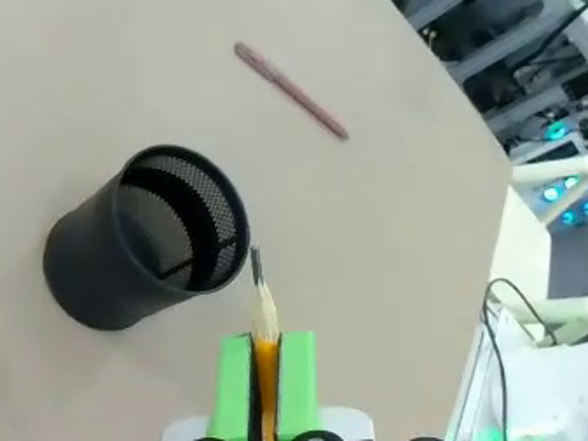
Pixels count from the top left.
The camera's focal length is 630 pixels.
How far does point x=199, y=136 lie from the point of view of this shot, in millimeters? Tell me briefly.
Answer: Point x=199, y=136 has a depth from the camera of 481 millimeters.
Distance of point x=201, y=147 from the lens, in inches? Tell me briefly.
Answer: In this image, the depth of point x=201, y=147 is roughly 18.9 inches.
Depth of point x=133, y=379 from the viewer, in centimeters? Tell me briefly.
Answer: The depth of point x=133, y=379 is 37.9 centimeters.
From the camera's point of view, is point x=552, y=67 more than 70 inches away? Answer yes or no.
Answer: yes
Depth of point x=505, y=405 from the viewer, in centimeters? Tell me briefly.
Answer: Point x=505, y=405 sits 82.1 centimeters from the camera.
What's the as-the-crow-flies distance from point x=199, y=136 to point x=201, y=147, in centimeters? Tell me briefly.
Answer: Between point x=199, y=136 and point x=201, y=147, the distance is 0.9 centimeters.
